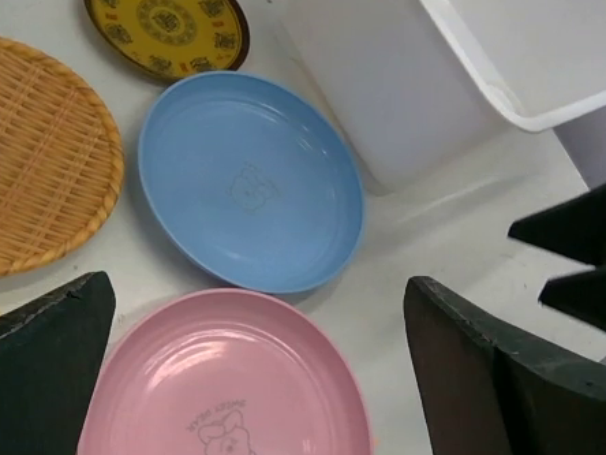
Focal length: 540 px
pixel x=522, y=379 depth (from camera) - 8.0 cm
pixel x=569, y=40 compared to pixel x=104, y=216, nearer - pixel x=104, y=216
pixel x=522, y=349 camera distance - 9.2 cm
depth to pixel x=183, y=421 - 34.5 cm
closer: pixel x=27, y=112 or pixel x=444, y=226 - pixel x=27, y=112
